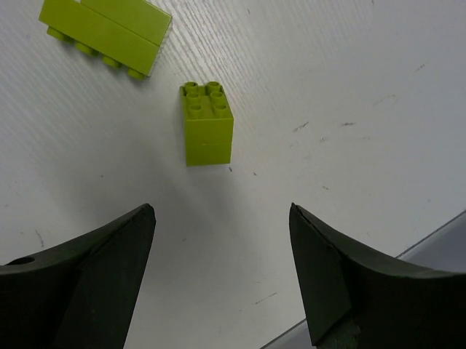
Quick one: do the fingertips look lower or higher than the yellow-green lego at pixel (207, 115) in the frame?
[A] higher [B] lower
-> B
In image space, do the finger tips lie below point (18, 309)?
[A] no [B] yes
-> A
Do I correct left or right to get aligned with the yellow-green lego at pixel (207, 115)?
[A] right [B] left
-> B
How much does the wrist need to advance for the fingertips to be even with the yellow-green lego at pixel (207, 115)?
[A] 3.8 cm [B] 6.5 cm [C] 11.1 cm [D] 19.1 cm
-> B
